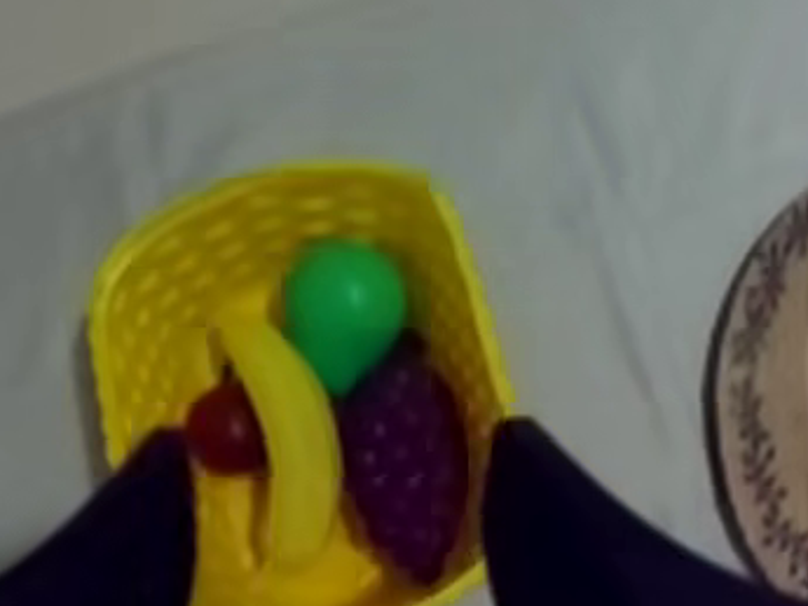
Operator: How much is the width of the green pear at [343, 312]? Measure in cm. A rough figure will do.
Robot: 7
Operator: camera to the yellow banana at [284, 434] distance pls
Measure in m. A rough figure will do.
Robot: 0.46
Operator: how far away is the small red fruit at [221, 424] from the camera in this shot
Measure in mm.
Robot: 473
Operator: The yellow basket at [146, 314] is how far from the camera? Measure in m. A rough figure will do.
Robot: 0.46
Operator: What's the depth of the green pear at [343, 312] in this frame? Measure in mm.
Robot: 471
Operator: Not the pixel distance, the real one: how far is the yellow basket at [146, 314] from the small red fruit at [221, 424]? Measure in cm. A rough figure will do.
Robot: 7
